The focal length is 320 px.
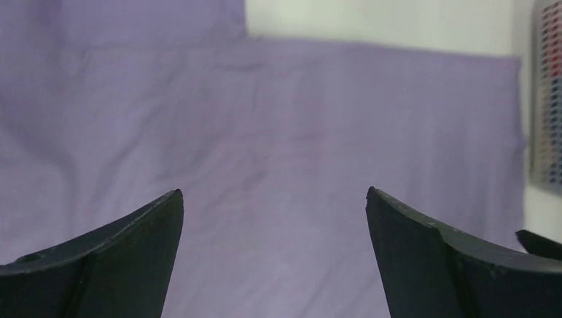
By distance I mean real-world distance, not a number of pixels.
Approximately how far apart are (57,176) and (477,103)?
479 millimetres

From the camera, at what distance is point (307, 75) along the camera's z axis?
31.8 centimetres

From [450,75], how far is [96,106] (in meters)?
0.398

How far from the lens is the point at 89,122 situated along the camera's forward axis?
242 millimetres

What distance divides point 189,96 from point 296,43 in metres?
0.119

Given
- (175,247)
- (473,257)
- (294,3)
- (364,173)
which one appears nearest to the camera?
(473,257)

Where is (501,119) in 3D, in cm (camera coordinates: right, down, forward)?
(31.0, -5.6, 44.2)

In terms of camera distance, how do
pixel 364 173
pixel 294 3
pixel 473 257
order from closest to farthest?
pixel 473 257
pixel 294 3
pixel 364 173

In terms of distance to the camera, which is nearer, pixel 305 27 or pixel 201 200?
pixel 201 200

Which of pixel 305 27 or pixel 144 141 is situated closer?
pixel 144 141

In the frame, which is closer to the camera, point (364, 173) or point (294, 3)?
point (294, 3)

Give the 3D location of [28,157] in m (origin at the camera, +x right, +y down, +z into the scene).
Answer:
(-0.184, -0.001, 0.227)

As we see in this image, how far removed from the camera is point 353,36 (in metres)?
0.341

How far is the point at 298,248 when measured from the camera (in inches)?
12.55

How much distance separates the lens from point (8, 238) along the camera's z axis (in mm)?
223

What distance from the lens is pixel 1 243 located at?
22.2 cm

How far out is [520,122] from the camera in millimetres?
460

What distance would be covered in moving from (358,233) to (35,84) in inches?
12.70

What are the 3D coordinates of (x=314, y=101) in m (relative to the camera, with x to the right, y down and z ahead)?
(0.034, -0.059, 0.322)

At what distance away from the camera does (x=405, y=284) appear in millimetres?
104

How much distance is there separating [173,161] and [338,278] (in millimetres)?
212

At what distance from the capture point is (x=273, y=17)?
303 mm

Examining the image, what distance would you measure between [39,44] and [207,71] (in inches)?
4.83
